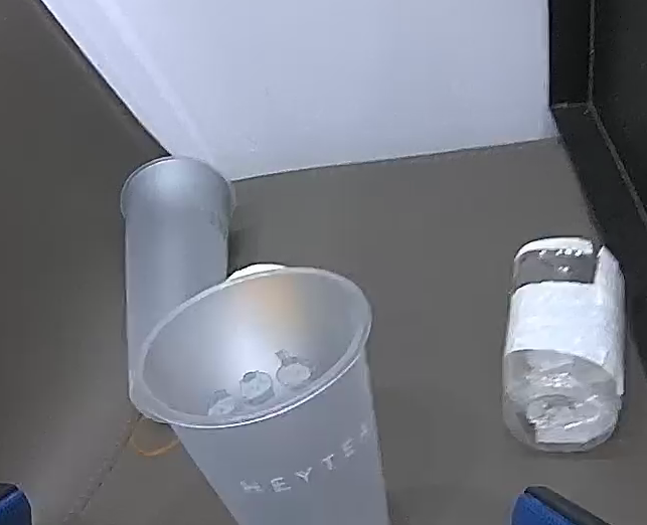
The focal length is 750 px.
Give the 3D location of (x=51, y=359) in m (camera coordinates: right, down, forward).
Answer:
(-0.168, 0.059, 0.440)

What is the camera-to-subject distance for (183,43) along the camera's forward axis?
0.557 m

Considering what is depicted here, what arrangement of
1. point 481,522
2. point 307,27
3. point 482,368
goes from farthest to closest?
point 307,27
point 482,368
point 481,522

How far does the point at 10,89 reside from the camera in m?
0.465

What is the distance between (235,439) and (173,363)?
0.034m

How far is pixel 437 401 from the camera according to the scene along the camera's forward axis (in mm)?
398

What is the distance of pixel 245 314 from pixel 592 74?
36.3 cm

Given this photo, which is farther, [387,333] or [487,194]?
[487,194]

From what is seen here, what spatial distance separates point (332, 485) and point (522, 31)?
14.88 inches

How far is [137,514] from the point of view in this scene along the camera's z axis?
35.7 centimetres

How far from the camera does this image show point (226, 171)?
2.077 feet

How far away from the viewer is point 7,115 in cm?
46.0

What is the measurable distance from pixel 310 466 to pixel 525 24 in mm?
383

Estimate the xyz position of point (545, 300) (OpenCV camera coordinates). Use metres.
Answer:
(0.104, 0.017, 0.340)

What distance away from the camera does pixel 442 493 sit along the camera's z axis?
348mm

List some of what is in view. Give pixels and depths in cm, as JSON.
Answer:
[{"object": "white-wrapped bottle", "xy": [561, 340], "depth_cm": 32.5}]

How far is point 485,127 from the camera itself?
1.833 feet

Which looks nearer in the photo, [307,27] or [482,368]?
[482,368]
